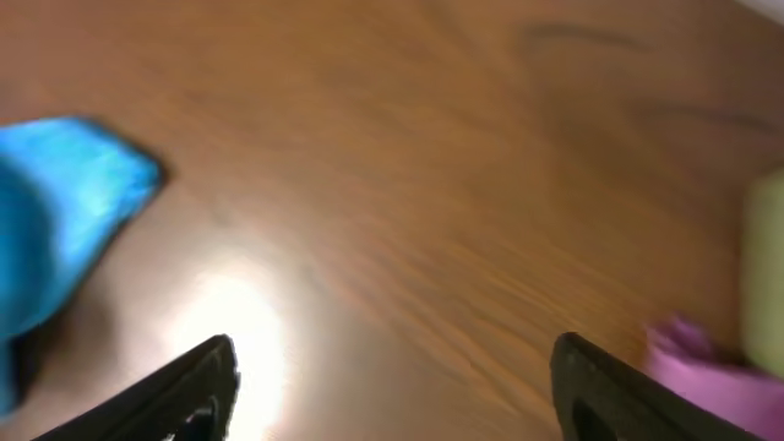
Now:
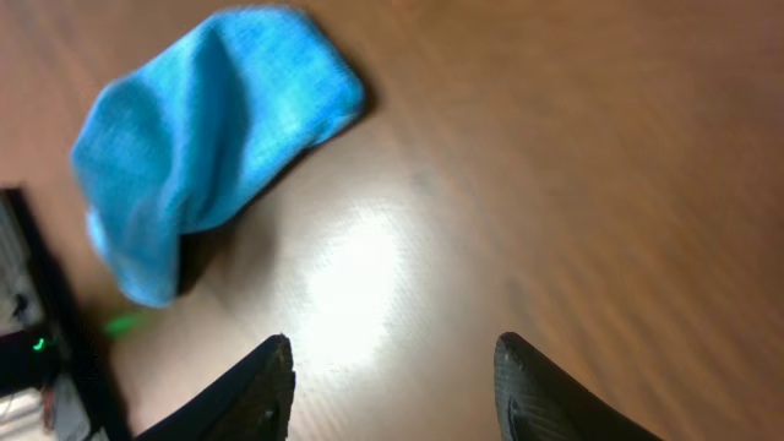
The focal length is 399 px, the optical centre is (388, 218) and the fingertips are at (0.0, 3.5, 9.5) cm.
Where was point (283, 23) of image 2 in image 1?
[67, 130]
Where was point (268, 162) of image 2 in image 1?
[86, 245]
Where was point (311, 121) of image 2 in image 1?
[116, 201]
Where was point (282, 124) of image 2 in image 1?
[89, 209]
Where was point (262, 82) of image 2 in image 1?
[58, 180]
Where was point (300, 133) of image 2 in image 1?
[110, 212]
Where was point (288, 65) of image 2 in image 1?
[80, 161]
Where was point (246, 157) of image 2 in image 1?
[62, 247]
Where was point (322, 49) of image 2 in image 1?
[109, 143]
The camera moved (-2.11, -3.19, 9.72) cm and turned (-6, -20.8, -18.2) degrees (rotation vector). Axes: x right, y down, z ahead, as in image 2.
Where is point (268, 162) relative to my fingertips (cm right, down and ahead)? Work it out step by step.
In image 1: (86, 245)
Lens distortion: small
Without the rotation = (86, 245) rotated by (6, 20.8, 18.2) degrees = (279, 143)
Parallax in y = 143 - 162 = -19 px
Pixels from centre = 143 - 218 = -75 px
Depth = (focal length × move down - pixels from centre × move ahead) / parallax = (399 × (-3.19) - (-75) × 9.72) / (-19) = (-1272.81 - (-729)) / (-19) = -543.81 / (-19) = 28.6 cm
Right of the camera = (x - centre x) × depth / focal length = (268 - 388) × 28.6 / 399 = -8.6 cm
Down from the camera = (y - centre y) × depth / focal length = (162 - 218) × 28.6 / 399 = -4.0 cm
From the fingertips = (right, down, depth) - fingertips = (-8.6, -4.0, 28.6) - (0.0, 3.5, 9.5) = (-8.6, -7.5, 19.1) cm
Between the fingers? no
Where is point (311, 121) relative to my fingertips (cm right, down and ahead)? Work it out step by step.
In image 1: (116, 201)
Lens distortion: small
Without the rotation = (116, 201) rotated by (6, 20.8, 18.2) degrees = (309, 112)
Parallax in y = 112 - 121 = -9 px, too small to triangulate
Depth by eye ≈ 25.4 cm
Right of the camera = (x - centre x) × depth / focal length = (311 - 388) × 25.4 / 399 = -4.9 cm
Down from the camera = (y - centre y) × depth / focal length = (121 - 218) × 25.4 / 399 = -6.2 cm
From the fingertips = (right, down, depth) - fingertips = (-4.9, -6.2, 25.4) - (0.0, 3.5, 9.5) = (-4.9, -9.7, 15.9) cm
Between the fingers? no
